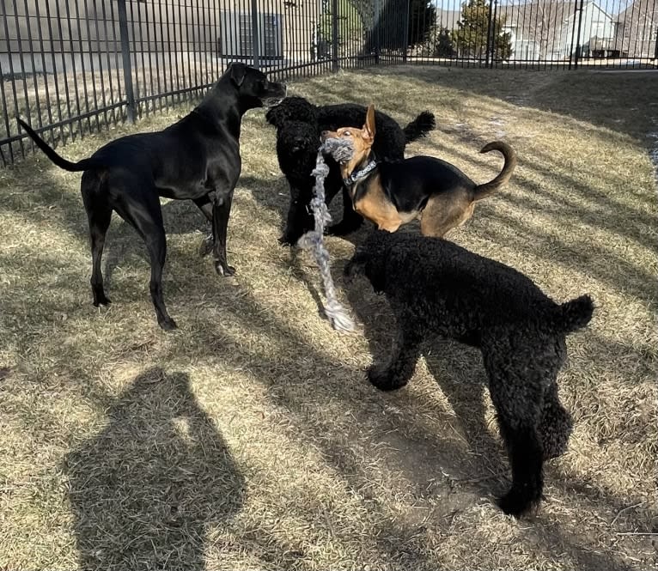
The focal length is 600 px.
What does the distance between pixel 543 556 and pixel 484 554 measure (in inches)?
9.7

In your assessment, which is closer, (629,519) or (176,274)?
(629,519)

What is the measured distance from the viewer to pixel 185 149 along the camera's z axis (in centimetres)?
412

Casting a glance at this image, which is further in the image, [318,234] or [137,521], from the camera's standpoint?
[318,234]

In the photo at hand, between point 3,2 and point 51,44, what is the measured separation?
87 cm

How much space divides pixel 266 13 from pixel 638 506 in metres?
11.0

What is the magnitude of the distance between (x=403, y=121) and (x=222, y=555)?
26.6 feet

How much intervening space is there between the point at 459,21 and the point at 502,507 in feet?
85.3

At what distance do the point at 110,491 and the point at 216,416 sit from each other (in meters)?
0.66

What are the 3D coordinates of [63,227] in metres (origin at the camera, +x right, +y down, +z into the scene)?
(-2.39, -0.52, 5.36)

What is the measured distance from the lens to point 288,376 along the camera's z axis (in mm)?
3547

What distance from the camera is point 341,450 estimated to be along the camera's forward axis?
300 cm

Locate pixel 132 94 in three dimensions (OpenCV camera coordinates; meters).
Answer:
(-2.79, -2.73, 8.49)

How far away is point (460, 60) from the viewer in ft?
63.7

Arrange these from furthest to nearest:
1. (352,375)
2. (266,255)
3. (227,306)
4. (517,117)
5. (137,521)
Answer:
1. (517,117)
2. (266,255)
3. (227,306)
4. (352,375)
5. (137,521)

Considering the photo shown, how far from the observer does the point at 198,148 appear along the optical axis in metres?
4.24

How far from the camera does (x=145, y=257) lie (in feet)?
16.2

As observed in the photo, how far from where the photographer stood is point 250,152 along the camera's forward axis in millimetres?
7508

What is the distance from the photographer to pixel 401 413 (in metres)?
3.26

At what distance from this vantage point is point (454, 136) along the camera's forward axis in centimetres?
916

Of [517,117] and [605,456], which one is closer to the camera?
[605,456]

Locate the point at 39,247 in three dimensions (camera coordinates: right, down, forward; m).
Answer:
(-2.43, -0.32, 5.01)

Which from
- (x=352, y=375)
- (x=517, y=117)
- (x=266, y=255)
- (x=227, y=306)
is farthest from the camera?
(x=517, y=117)
